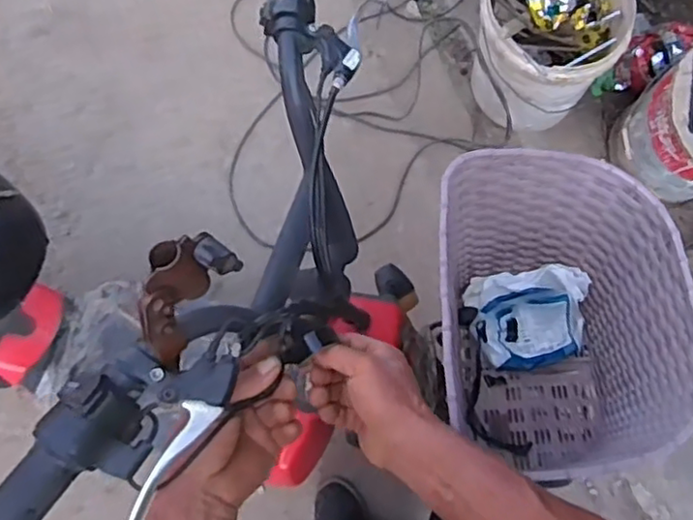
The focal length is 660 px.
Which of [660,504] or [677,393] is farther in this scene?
[660,504]

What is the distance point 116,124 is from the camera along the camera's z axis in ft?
5.290

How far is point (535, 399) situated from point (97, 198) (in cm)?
110.7

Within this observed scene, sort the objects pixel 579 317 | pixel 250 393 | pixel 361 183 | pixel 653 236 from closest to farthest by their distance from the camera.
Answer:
pixel 250 393 → pixel 653 236 → pixel 579 317 → pixel 361 183

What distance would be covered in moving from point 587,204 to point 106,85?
1.258m

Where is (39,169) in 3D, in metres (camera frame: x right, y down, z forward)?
(-0.671, -0.201, 1.571)

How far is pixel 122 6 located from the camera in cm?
163.1

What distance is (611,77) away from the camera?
4.844 ft

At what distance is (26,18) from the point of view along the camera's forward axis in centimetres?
167.8

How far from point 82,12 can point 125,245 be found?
59.0 centimetres

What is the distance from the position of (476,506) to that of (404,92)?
121.2 cm

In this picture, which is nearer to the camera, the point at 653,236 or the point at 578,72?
the point at 653,236

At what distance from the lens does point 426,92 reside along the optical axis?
1.533m

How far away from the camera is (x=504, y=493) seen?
47.1cm

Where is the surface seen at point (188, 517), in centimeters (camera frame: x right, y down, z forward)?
(-11.3, 18.8, 50.7)

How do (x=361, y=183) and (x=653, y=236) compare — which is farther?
(x=361, y=183)

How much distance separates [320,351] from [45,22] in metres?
1.457

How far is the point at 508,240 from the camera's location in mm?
848

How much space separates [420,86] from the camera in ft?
4.999

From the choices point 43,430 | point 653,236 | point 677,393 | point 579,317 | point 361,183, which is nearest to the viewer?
point 43,430

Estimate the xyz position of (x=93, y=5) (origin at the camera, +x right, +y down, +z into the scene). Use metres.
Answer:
(-0.588, -0.603, 1.651)

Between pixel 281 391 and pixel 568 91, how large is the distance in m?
1.013

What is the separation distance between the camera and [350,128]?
1.492m
